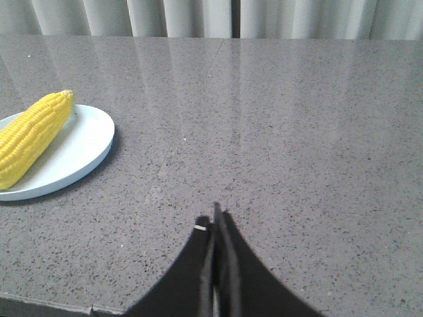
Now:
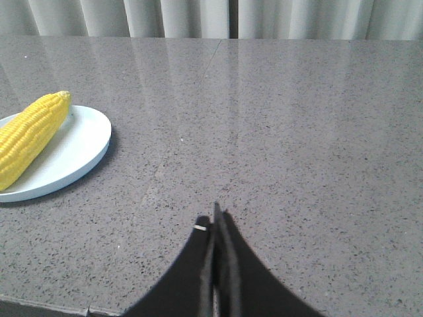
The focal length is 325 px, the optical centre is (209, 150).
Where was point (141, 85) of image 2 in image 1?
[143, 84]
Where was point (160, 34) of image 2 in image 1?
[163, 33]
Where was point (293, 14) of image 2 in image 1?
[296, 13]
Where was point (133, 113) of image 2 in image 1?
[136, 112]
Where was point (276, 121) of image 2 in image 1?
[279, 121]
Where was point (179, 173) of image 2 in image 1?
[182, 172]
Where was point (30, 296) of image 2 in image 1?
[34, 294]
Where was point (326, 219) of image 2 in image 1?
[329, 219]
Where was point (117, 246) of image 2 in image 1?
[121, 245]
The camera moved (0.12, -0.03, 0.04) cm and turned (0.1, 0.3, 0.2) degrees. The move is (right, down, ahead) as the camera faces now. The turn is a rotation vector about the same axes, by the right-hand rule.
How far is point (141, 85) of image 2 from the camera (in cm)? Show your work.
Match in image 1: (143, 84)
Lens distortion: small
With the camera's turn undone = (143, 84) rotated by (-0.1, -0.3, -0.2) degrees = (141, 85)
Disparity in x = 141 - 141 = 0 px, too small to triangulate
Depth ≈ 56.7 cm
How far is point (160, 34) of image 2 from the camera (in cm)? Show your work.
Match in image 1: (163, 33)
Lens distortion: small
With the camera's turn undone = (163, 33) rotated by (-0.1, -0.3, -0.2) degrees = (161, 34)
Disparity in x = 161 - 160 = 1 px, too small to triangulate
Depth ≈ 80.9 cm
